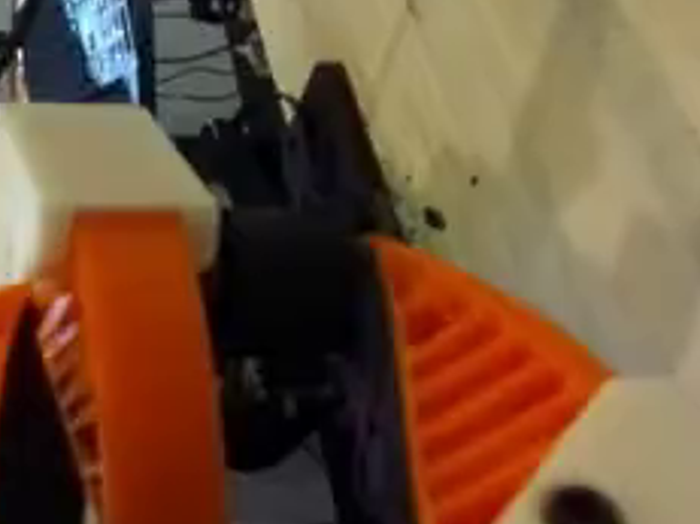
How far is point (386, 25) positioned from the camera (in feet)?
1.513

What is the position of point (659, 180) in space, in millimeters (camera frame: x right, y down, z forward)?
(81, -22, 315)

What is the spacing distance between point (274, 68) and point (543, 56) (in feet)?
0.808

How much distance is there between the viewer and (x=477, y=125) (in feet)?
1.314

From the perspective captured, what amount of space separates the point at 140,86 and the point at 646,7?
503 mm

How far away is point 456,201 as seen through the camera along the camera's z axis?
416 millimetres

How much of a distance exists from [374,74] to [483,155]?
0.314 feet

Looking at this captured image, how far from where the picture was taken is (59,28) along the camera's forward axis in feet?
3.287

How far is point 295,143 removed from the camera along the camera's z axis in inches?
20.96

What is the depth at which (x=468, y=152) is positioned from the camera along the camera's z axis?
0.405m

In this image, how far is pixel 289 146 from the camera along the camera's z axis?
54.5 cm

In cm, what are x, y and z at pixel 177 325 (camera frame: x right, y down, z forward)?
(-2.6, 1.0, 16.8)

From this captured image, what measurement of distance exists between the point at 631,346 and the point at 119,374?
0.206 meters

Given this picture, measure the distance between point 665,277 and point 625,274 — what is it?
16 millimetres

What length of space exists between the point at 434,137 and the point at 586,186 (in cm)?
9.5

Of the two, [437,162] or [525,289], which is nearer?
[525,289]

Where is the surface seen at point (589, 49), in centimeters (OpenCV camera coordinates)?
(6.9, -6.3, 34.1)

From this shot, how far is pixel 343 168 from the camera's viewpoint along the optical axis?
1.589 feet

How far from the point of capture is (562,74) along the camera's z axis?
35.3cm
